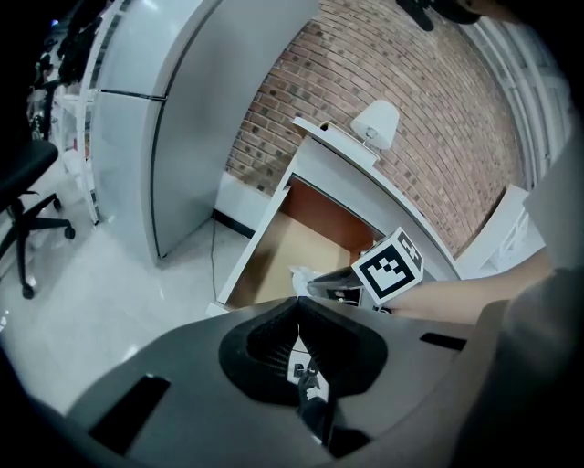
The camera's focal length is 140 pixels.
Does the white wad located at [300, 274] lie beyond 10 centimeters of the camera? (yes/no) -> Yes
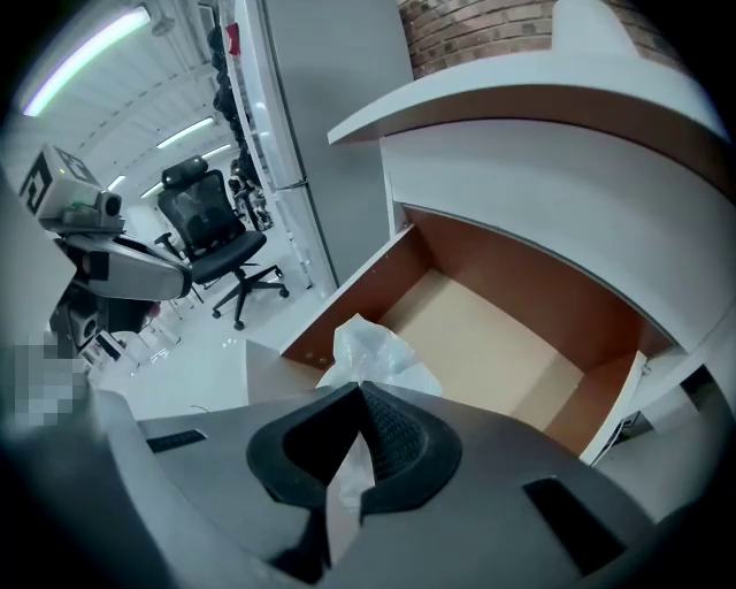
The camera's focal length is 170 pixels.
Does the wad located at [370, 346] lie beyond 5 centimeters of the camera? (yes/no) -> Yes
